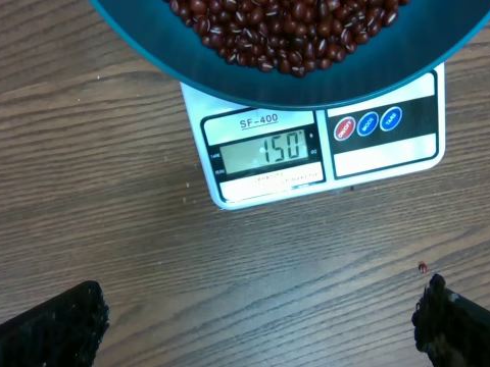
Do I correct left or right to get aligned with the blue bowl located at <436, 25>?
Right

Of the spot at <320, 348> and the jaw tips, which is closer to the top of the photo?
The jaw tips

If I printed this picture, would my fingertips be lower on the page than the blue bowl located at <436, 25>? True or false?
True

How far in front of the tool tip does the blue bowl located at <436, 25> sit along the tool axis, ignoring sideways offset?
About 7.8 cm

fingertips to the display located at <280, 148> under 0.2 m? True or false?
True

